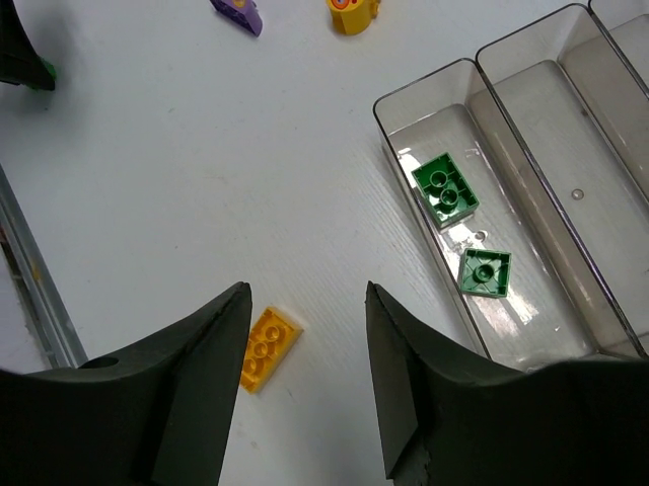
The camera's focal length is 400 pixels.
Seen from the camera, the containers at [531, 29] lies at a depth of 0.274 metres.
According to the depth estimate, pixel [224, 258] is 0.362 metres from the camera.
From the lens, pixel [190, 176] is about 0.386 metres away.
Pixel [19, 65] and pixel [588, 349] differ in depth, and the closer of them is pixel [588, 349].
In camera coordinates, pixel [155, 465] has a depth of 0.071 metres.
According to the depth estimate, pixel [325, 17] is 0.380 metres from the camera.
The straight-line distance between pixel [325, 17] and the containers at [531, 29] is 0.192 metres.
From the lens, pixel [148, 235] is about 0.386 metres away.
